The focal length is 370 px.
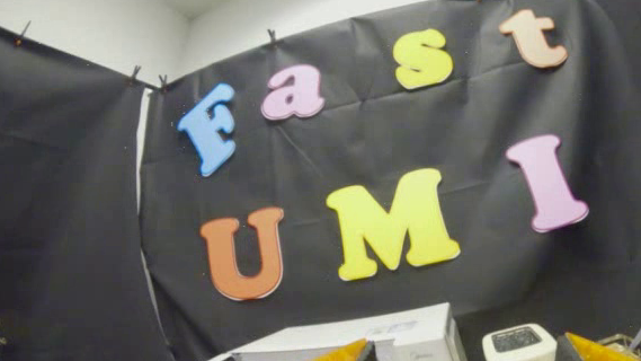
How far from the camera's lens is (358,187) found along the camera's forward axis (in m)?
1.08

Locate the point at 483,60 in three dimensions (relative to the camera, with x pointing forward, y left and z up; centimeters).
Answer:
(104.0, -50.5, 46.2)

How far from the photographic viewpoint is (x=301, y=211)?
3.658 feet

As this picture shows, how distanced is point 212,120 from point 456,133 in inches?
33.49

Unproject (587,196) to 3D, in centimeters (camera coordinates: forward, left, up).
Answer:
(78.7, -71.9, -4.5)

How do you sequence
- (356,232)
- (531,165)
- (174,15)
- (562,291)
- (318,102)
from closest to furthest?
1. (562,291)
2. (531,165)
3. (356,232)
4. (318,102)
5. (174,15)

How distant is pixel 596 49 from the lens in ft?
2.86

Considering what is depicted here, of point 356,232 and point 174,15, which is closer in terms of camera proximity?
point 356,232

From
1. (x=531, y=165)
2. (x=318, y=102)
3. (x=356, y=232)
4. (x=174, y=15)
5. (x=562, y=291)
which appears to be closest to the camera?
(x=562, y=291)

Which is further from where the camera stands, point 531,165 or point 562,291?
point 531,165

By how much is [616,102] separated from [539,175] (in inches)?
15.38

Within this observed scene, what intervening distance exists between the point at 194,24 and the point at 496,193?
91.58 inches

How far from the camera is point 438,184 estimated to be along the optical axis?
39.21 inches

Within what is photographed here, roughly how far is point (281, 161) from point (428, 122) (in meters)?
0.49

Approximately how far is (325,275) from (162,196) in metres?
0.64

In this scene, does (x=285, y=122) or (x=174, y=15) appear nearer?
(x=285, y=122)

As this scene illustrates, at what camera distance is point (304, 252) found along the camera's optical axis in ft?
3.52

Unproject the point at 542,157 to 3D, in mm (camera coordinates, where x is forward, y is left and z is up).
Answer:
(869, -613, 82)

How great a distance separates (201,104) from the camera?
1.29m

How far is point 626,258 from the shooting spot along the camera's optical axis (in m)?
0.68

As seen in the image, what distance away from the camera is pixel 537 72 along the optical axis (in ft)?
3.10

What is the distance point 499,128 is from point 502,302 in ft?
1.89

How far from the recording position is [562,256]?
2.556 ft
